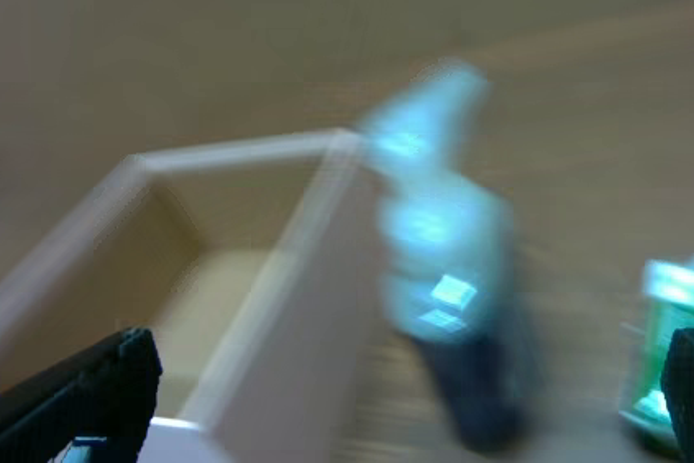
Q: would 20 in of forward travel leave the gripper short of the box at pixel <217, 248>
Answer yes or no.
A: no
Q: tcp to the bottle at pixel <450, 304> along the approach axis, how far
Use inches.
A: Around 3.7 in forward.
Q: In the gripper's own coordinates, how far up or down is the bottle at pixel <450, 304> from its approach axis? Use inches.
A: Go 2.5 in down.
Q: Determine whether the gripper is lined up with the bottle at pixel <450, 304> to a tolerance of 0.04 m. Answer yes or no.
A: no
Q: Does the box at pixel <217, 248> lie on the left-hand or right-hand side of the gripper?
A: Left, that's it.
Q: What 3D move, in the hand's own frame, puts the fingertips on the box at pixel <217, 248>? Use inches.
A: Shift 6.3 in left, 7.1 in down and 12.2 in forward.
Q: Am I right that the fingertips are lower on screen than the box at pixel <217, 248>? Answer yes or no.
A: Yes.
